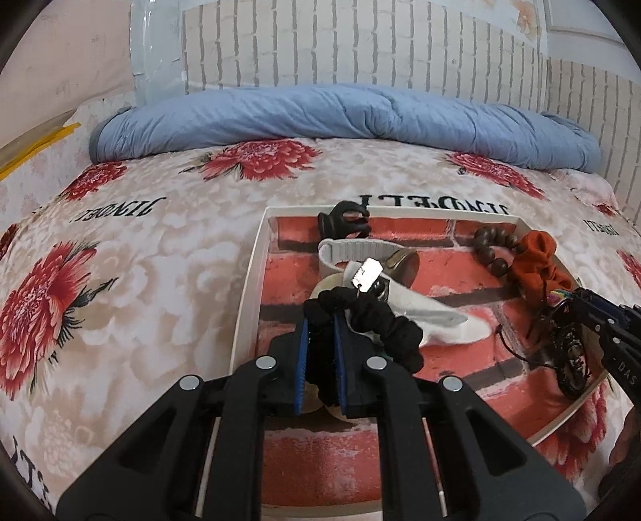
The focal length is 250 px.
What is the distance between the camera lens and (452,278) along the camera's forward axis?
0.209m

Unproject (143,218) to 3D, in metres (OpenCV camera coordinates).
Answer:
(-0.259, -0.054, 0.294)

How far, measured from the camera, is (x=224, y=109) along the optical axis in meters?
0.541

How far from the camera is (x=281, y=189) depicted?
13.74 inches

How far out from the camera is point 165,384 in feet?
0.414

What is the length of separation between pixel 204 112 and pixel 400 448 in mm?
735

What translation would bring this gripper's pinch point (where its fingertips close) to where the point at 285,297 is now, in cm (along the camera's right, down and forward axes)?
(-2.6, -0.2, 5.8)

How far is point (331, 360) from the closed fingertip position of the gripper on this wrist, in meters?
0.030

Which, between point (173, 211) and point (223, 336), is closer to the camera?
point (223, 336)

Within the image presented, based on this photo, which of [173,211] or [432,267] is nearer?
[432,267]

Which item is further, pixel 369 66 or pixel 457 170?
pixel 369 66

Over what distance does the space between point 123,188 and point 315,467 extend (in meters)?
0.592

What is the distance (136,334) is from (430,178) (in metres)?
0.472

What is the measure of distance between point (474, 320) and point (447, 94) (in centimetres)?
112.4

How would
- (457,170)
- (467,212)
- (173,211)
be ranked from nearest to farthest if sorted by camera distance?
1. (467,212)
2. (173,211)
3. (457,170)

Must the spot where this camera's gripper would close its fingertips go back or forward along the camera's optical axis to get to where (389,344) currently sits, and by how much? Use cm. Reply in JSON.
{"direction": "back", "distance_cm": 2.7}

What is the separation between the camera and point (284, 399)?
64mm

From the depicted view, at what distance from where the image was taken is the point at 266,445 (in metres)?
0.103

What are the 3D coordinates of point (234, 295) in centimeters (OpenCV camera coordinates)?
(-6.8, 3.2, 18.8)

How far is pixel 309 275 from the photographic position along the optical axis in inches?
8.22

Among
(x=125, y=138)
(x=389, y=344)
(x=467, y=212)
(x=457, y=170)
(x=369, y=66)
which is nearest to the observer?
(x=389, y=344)

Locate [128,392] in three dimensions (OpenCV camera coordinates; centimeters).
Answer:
(-13.5, 9.7, 11.5)

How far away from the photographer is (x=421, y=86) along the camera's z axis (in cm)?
82.2

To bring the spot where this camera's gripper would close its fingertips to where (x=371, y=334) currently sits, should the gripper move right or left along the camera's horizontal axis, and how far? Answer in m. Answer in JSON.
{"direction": "right", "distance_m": 0.024}

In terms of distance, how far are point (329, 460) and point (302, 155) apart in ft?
1.657

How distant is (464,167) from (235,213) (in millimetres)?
504

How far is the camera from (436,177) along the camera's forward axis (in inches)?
15.90
